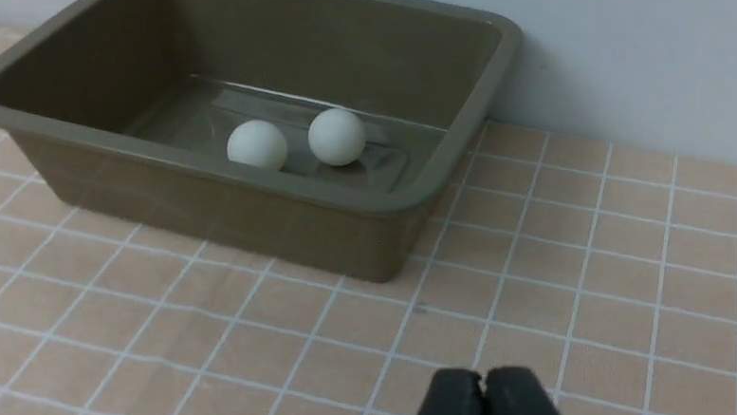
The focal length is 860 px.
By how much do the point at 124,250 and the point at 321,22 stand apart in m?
0.216

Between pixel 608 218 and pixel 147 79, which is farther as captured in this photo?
pixel 147 79

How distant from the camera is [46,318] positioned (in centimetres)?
52.0

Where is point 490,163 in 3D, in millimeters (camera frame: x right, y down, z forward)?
(88, -32, 615)

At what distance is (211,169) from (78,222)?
15.6 cm

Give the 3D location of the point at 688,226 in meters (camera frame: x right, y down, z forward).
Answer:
(0.213, 0.013, 0.557)

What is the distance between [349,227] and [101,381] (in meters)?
0.156

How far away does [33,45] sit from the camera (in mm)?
576

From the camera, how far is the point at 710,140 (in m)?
0.605

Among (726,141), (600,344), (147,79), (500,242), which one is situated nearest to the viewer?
(600,344)

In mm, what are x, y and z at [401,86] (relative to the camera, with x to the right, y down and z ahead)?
(25, -90, 643)

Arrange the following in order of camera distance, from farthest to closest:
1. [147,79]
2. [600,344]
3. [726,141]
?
[147,79]
[726,141]
[600,344]

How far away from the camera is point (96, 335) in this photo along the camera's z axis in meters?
0.509

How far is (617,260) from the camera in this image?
1.757 feet

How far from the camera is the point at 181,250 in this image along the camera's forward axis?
559 millimetres

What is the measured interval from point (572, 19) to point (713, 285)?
20.6 cm

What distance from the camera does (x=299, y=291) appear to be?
527mm

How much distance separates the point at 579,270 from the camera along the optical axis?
0.531 m

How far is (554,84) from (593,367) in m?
0.236

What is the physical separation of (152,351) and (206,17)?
0.943 feet

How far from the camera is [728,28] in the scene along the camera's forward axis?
1.801 feet

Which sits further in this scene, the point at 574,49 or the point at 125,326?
the point at 574,49
